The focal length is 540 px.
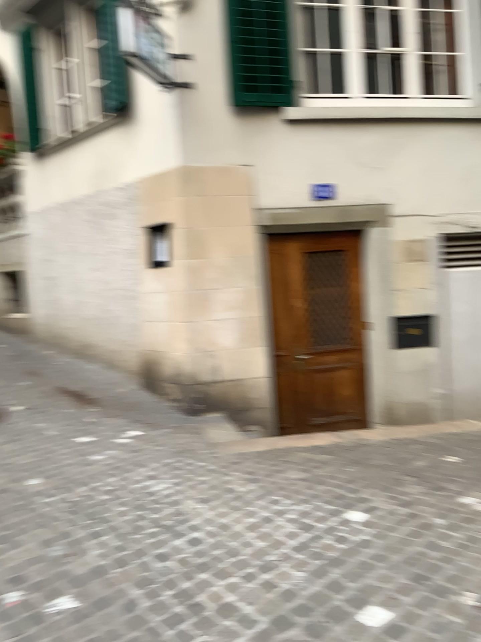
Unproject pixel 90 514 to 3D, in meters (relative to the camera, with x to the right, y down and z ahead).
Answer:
(-0.82, 1.10, 2.96)

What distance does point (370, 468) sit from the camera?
11.5 feet

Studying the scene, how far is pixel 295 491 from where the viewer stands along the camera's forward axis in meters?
3.15

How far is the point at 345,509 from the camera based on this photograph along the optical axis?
2879 millimetres

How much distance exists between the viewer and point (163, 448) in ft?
13.2

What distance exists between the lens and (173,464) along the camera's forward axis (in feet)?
12.1

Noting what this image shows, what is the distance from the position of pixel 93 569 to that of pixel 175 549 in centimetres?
38

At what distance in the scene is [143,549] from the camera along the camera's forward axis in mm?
2566

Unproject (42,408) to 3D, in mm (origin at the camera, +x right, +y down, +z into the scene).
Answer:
(-1828, 880, 4973)

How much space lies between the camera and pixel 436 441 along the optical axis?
4066mm

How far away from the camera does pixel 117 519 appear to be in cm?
289

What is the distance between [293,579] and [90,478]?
1.67 metres

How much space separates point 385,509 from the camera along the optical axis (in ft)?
9.39

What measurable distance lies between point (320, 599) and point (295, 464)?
1517mm

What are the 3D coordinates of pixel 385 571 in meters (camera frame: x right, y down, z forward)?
(0.62, 1.09, 2.27)
